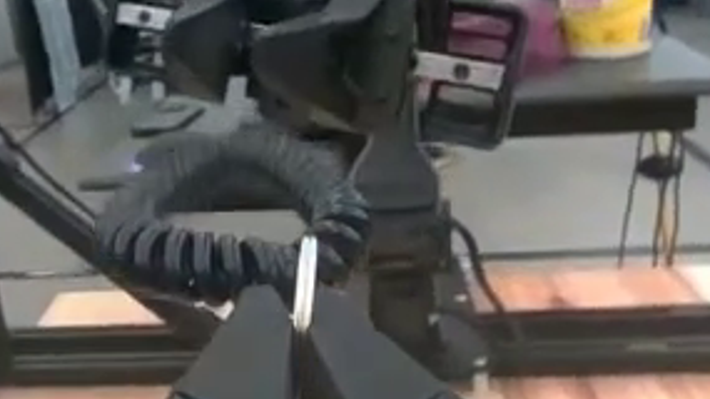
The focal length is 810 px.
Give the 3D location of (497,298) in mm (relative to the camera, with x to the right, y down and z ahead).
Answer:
(117, 85, 733)

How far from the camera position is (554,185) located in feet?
10.773

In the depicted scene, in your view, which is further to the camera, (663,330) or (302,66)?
(663,330)

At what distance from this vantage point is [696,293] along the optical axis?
29.99 inches

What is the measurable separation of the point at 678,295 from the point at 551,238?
6.917ft

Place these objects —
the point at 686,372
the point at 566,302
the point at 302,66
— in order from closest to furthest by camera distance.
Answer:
1. the point at 302,66
2. the point at 686,372
3. the point at 566,302

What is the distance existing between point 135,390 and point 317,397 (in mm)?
620

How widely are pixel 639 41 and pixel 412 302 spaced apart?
553 millimetres

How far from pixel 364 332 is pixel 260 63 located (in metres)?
0.182

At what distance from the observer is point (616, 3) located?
39.83 inches

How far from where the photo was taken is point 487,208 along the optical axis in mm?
3113

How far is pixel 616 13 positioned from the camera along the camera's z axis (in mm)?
1017

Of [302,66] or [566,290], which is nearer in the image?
[302,66]

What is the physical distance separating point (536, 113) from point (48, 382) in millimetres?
594

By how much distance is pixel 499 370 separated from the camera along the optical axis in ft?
2.181

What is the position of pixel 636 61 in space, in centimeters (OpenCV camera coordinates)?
(32.2, -16.3, 101.9)

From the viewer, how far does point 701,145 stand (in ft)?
11.870

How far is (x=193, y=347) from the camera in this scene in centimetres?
69.0

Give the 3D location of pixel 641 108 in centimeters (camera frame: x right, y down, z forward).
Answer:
(30.5, -10.0, 95.2)

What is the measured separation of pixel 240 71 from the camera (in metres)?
0.336

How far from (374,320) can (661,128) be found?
489 millimetres

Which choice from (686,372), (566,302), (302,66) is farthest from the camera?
(566,302)
